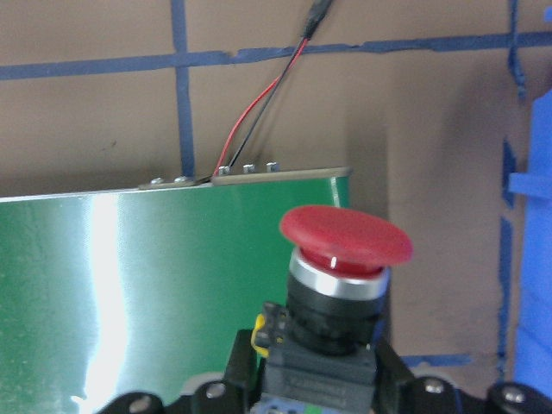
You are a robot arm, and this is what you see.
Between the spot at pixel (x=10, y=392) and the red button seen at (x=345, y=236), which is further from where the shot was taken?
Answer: spot at pixel (x=10, y=392)
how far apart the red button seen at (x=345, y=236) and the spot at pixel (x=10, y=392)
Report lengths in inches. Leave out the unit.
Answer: 10.4
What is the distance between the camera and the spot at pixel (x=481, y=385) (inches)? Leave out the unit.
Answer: 12.8
